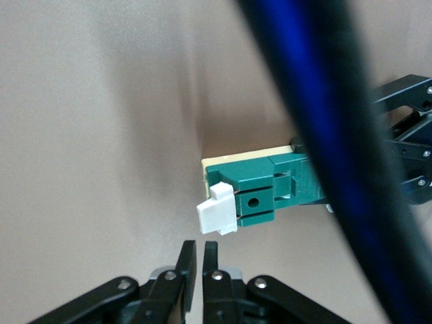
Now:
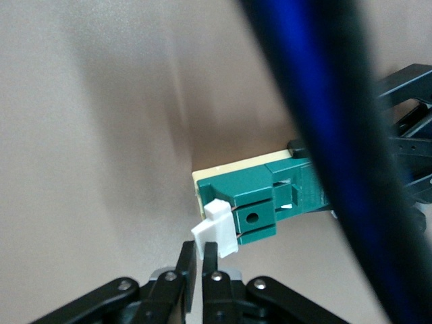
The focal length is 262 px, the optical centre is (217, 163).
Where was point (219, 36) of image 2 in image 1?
[236, 38]
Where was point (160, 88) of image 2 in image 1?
[180, 80]
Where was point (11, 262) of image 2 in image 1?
[34, 228]
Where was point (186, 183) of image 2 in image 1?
[196, 169]
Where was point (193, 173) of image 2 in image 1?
[202, 160]
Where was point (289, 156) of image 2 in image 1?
[290, 151]
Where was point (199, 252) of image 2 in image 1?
[204, 227]
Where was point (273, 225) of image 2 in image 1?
[272, 211]
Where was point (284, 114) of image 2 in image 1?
[289, 112]
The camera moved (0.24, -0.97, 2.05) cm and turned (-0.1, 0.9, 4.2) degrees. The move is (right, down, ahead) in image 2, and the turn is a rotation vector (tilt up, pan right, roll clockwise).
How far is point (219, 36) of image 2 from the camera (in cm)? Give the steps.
Match in image 1: (236, 38)
Lens distortion: small
Without the rotation = (236, 38) rotated by (0.1, -0.9, -4.2) degrees = (223, 37)
Parallax in x = 223 - 219 = 4 px, too small to triangulate
Depth by eye ~ 17.1 cm
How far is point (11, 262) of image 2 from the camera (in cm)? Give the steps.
Match in image 1: (34, 228)
Lens distortion: small
Without the rotation = (34, 228) rotated by (0.1, -0.9, -4.2) degrees = (33, 242)
Parallax in x = 33 - 11 = 22 px
Pixels from centre = 33 - 217 = -184 px
Depth = (focal length * move right - pixels from centre * move ahead) / parallax = (262 * 0.24 - (-184) * 2.05) / 22 = (62.88 - (-377.2)) / 22 = 440.08 / 22 = 20.0 cm
